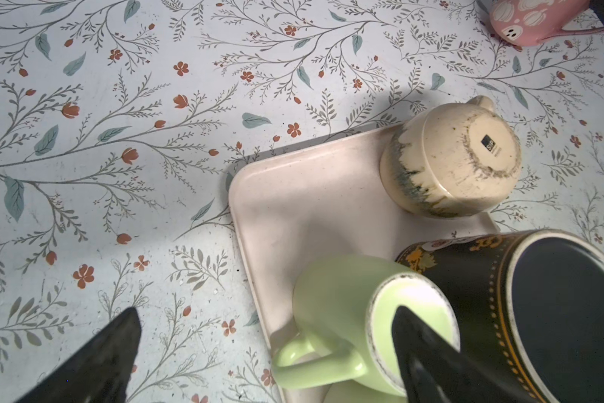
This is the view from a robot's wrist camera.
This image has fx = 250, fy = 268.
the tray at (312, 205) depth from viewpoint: 26 centimetres
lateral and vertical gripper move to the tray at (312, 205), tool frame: right: 5 centimetres, down: 6 centimetres
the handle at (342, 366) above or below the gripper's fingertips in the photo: below
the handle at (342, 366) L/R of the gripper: right
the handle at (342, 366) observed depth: 14 centimetres
